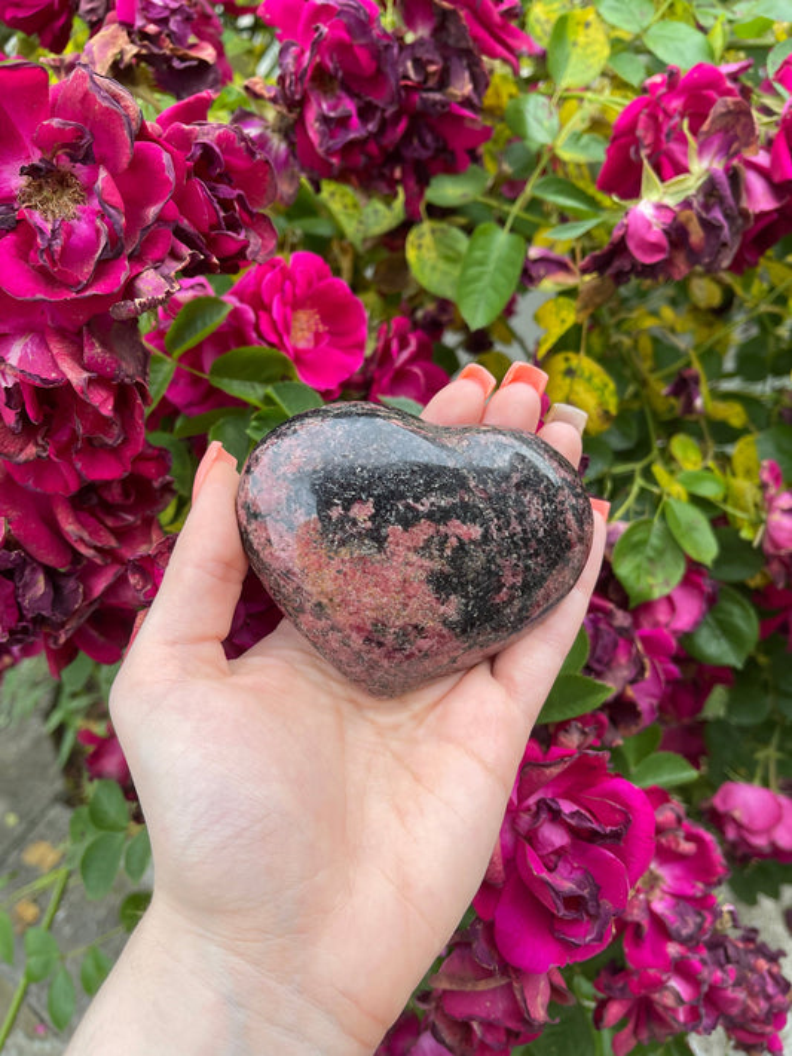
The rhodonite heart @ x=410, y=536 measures four inches across.
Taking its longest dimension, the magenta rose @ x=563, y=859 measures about three inches.
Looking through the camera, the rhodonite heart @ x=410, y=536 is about thirteen inches away.
